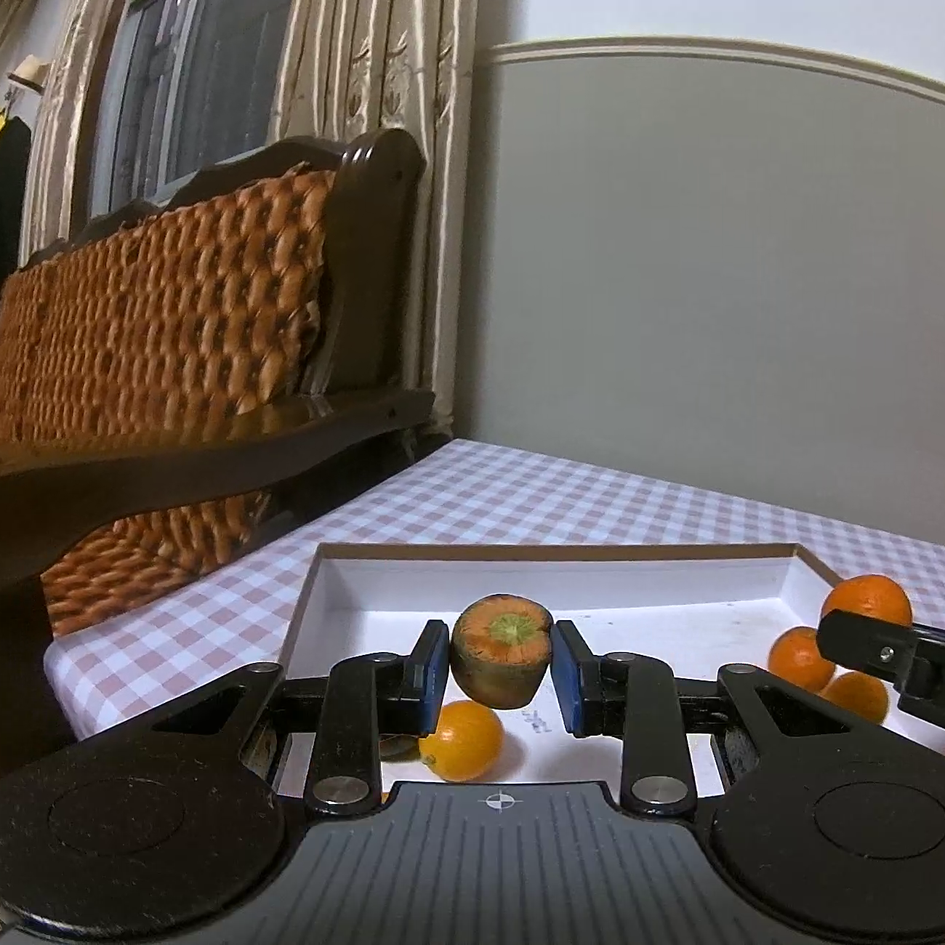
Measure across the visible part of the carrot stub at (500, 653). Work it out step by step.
Real size ≈ 3.3 cm
Edge pixels: (498, 709), (503, 595)
Size in pixels = √((503 - 498)² + (709 - 595)²) = 114 px
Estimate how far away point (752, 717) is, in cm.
7.5
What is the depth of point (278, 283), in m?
0.56
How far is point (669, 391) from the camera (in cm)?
60.7
